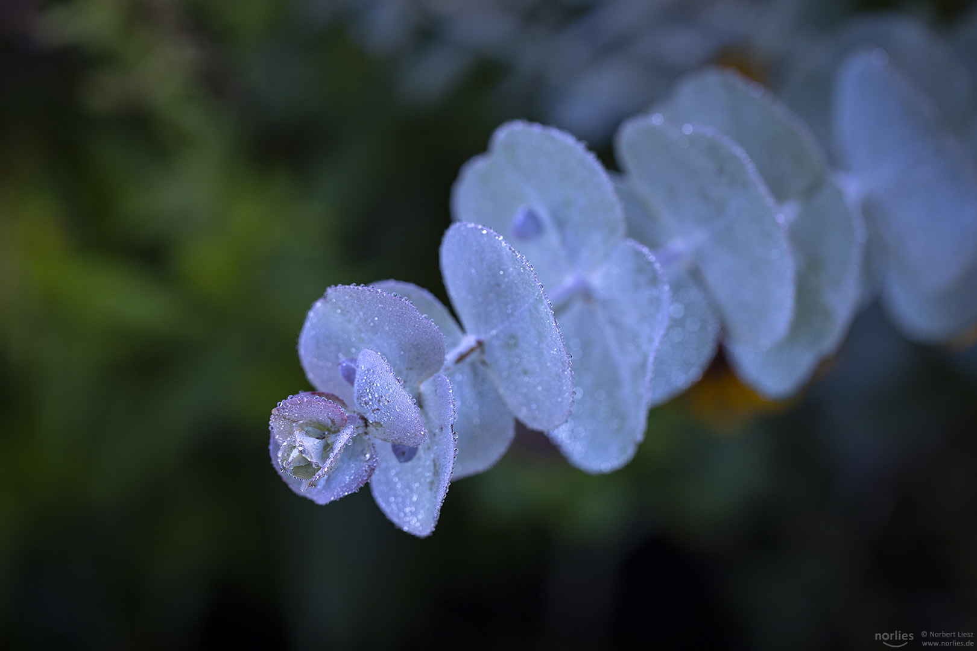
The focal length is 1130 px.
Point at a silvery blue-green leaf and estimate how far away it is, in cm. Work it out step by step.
Position in the image: (611, 359)
Edges: (592, 471), (633, 240)
Apparent span = √((633 - 592)² + (471 - 240)²) = 235 px
True span ≈ 3.7 cm
Depth = focal length × true span / apparent span = 1130 × 3.7 / 235 = 17.8 cm
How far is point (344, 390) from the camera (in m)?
0.164
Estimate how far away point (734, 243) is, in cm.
19.2
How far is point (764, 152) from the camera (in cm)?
20.8
